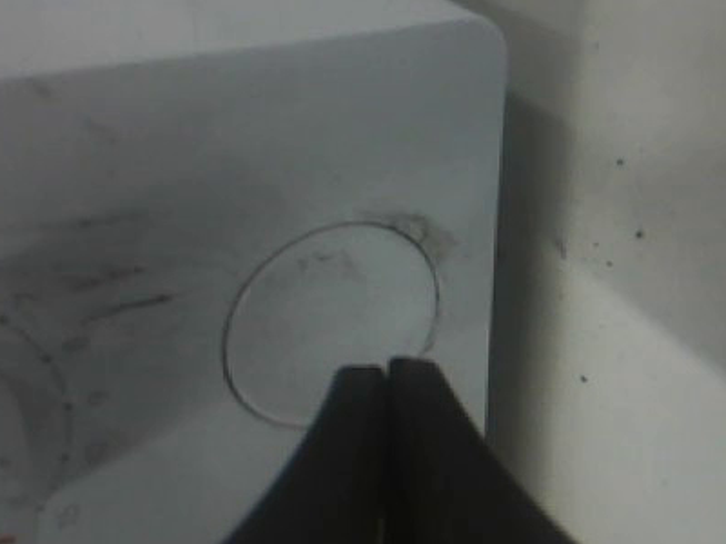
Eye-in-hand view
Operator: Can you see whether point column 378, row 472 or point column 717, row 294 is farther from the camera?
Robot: point column 717, row 294
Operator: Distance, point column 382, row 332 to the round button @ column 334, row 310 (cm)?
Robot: 1.0 cm
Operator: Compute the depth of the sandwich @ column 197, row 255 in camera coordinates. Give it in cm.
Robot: I don't see any sandwich in this image.
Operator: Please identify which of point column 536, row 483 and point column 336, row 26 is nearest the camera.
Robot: point column 336, row 26
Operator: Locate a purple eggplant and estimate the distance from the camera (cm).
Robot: I can't answer that: there isn't a purple eggplant in the photo.
